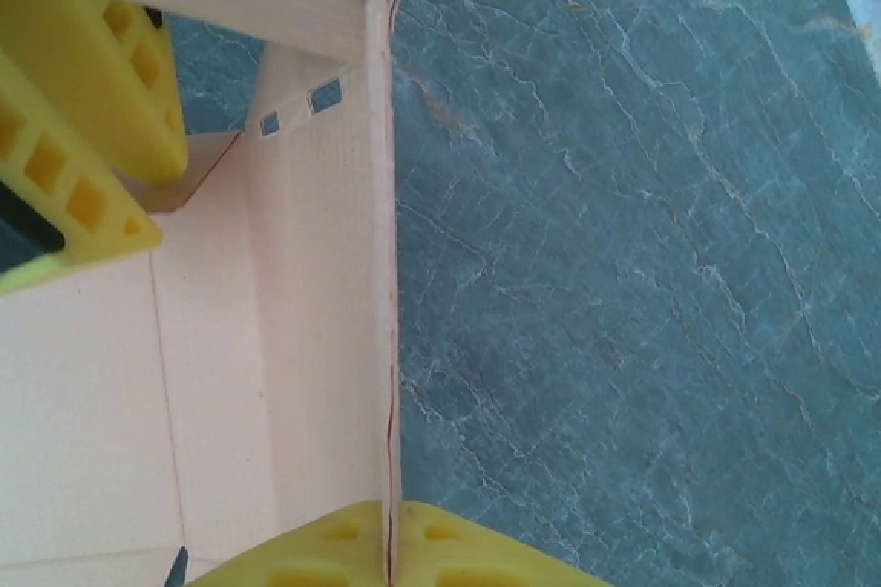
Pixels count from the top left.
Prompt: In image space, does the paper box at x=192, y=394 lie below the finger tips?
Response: No.

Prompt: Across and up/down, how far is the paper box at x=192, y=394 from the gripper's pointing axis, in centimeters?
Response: Left by 7.2 centimetres, then down by 4.7 centimetres.

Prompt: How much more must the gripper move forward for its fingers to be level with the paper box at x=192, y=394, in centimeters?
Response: Around 10.6 centimetres.

